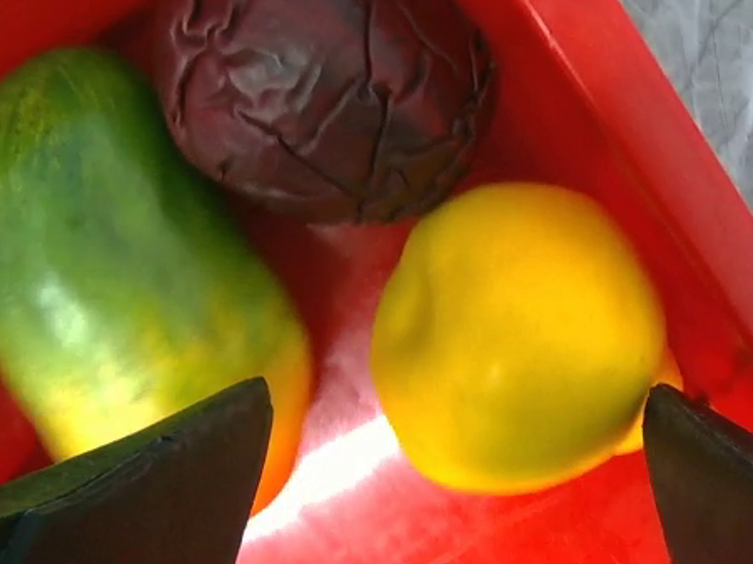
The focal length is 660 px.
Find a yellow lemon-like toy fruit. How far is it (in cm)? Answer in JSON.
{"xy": [520, 354], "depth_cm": 13.3}
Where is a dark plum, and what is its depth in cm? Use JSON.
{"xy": [326, 80], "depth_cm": 11.9}
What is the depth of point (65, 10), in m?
0.128
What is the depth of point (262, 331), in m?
0.154
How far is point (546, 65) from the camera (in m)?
0.116
